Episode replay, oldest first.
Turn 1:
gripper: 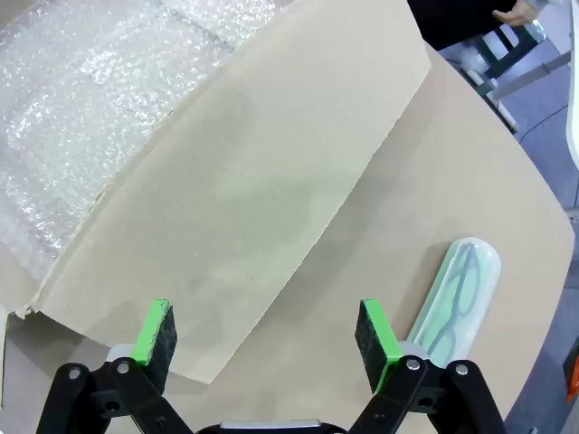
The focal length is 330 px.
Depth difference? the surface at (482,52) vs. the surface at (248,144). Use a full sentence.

Seen from the camera, the surface at (482,52) lies further off than the surface at (248,144) by about 1.350 m.

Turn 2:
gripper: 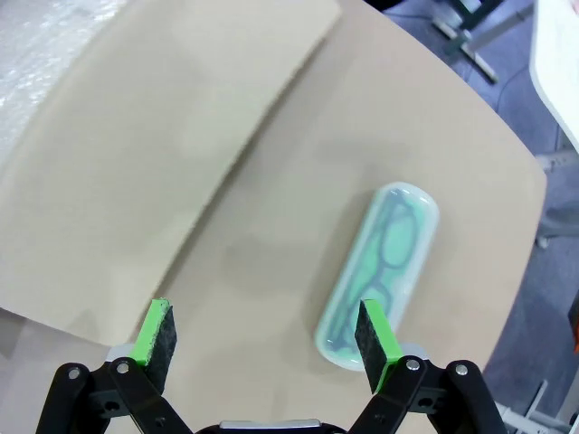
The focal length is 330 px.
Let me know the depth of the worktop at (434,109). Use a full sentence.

The estimated depth of the worktop at (434,109) from the camera is 0.307 m.

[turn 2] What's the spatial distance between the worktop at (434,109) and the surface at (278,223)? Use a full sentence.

Between the worktop at (434,109) and the surface at (278,223), the distance is 0.206 m.

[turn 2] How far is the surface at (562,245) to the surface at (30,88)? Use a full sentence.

The surface at (30,88) lies at a distance from the surface at (562,245) of about 2.428 m.

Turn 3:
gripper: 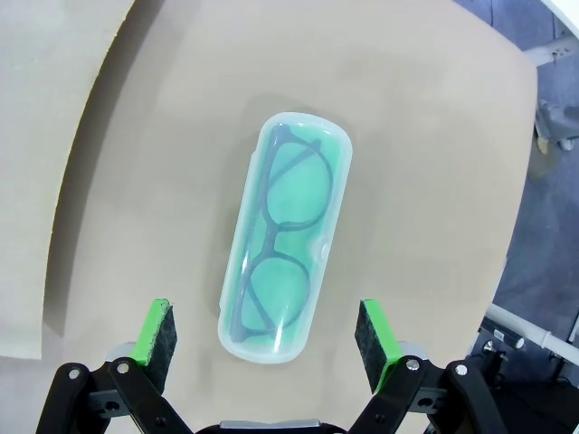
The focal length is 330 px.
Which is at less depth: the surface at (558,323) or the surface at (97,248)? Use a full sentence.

Looking at the surface at (558,323) and the surface at (97,248), the camera sits closer to the surface at (97,248).

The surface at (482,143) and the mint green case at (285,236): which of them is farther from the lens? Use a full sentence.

Of the two, the surface at (482,143) and the mint green case at (285,236), the farther is the surface at (482,143).

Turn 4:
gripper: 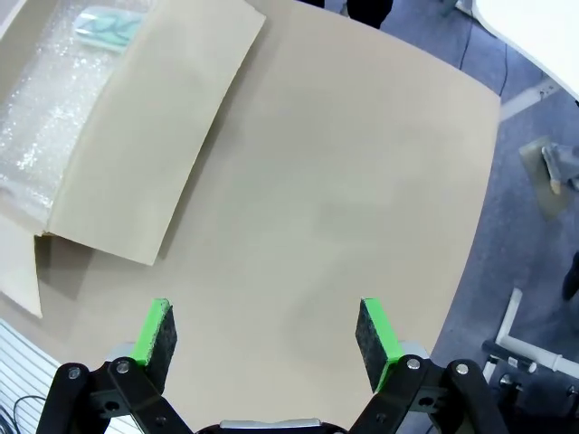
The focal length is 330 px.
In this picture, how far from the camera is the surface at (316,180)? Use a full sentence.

The distance between the camera and the surface at (316,180) comes out to 0.378 m.

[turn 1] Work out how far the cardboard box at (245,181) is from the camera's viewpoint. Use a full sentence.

The depth of the cardboard box at (245,181) is 0.176 m.

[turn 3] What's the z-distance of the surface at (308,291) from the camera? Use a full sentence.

In camera coordinates, the surface at (308,291) has a depth of 0.216 m.

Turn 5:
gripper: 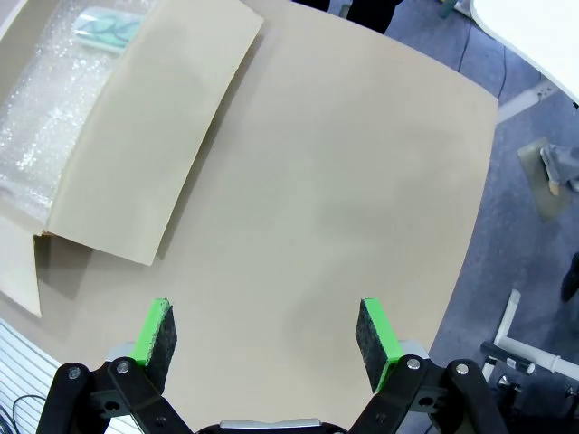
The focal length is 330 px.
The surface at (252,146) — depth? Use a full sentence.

By my estimate, the surface at (252,146) is 0.380 m from the camera.

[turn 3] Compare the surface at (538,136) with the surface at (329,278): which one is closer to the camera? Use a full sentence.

Checking the surface at (538,136) against the surface at (329,278), the one with less depth is the surface at (329,278).

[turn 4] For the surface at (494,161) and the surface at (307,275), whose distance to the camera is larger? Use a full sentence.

Of the surface at (494,161) and the surface at (307,275), the one farther from the camera is the surface at (494,161).

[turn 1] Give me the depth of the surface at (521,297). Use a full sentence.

The camera is separated from the surface at (521,297) by 0.315 m.

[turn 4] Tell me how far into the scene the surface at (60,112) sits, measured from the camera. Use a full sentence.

The surface at (60,112) has a depth from the camera of 0.359 m.

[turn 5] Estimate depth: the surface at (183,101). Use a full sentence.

The depth at the surface at (183,101) is 0.332 m.

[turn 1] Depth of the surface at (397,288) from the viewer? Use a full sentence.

The surface at (397,288) has a depth from the camera of 0.272 m.

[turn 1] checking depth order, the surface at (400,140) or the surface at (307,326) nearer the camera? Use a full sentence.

Of the surface at (400,140) and the surface at (307,326), the one in front from the camera's view is the surface at (307,326).

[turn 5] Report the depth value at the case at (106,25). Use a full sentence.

Relative to the camera, the case at (106,25) sits at a depth of 0.347 m.

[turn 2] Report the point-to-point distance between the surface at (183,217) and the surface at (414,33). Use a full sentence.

Measured in 3D, the distance from the surface at (183,217) to the surface at (414,33) is 1.639 m.

